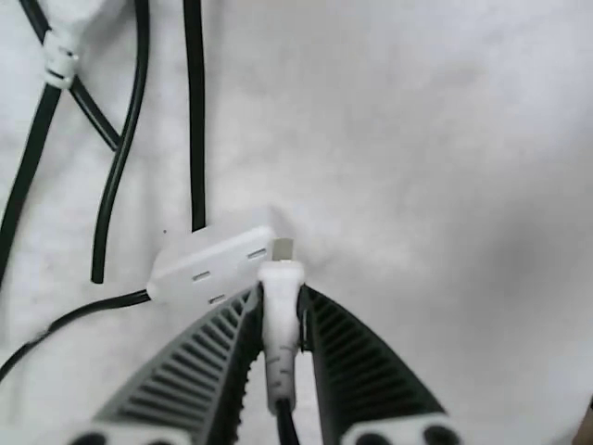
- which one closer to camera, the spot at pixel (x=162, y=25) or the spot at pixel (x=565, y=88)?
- the spot at pixel (x=162, y=25)
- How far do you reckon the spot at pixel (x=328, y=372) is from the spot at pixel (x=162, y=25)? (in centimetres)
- 10.7 centimetres
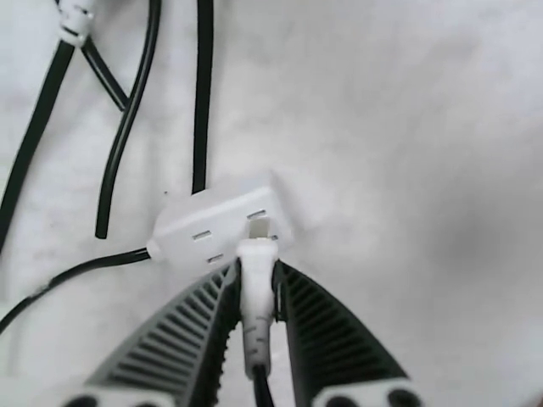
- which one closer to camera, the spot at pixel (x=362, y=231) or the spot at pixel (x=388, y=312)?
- the spot at pixel (x=362, y=231)
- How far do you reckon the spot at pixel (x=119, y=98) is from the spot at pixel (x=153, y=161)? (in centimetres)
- 2.5 centimetres
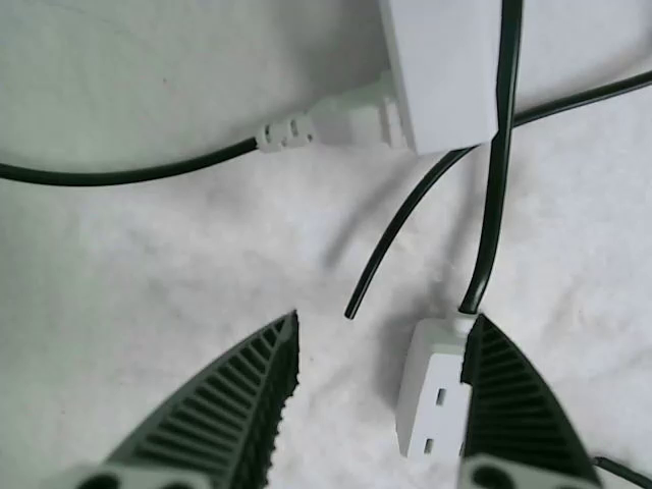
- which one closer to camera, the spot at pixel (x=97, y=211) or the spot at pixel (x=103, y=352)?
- the spot at pixel (x=97, y=211)
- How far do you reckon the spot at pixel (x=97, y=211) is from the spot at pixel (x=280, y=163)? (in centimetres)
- 6.0 centimetres
